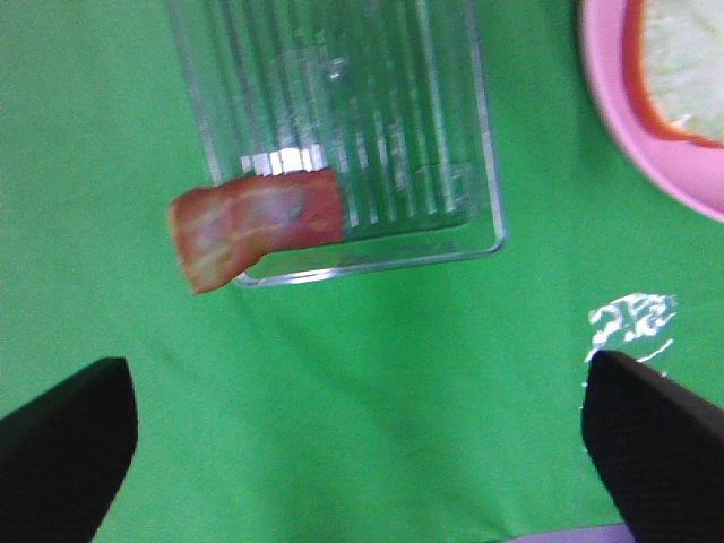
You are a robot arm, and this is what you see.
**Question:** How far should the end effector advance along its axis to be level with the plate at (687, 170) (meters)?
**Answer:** 0.179 meters

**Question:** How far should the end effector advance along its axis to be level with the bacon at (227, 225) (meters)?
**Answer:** 0.160 meters

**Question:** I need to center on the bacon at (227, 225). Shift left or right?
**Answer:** left

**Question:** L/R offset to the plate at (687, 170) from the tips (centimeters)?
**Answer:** 17.0 centimeters right

